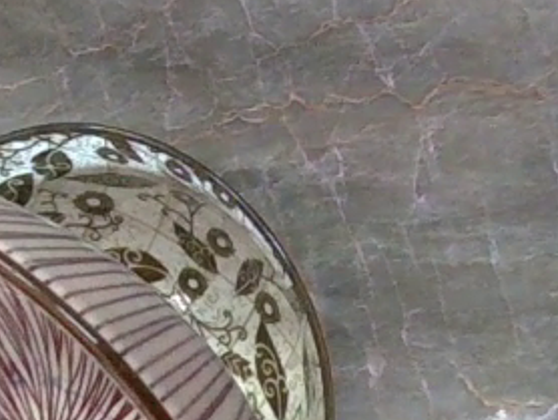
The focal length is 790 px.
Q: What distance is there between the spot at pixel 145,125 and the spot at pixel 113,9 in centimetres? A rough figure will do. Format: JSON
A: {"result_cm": 3}
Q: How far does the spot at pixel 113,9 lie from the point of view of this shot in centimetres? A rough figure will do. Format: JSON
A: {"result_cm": 23}
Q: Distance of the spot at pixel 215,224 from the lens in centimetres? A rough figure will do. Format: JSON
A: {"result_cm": 20}
